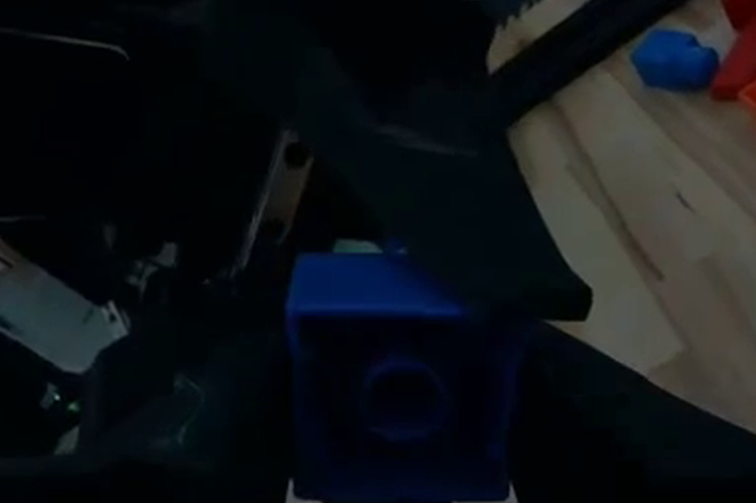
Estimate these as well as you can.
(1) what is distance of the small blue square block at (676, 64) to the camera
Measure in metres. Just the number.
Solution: 0.466
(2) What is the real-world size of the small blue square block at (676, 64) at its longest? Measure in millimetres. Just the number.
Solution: 60
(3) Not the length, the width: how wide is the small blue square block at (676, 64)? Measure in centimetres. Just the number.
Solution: 4.1
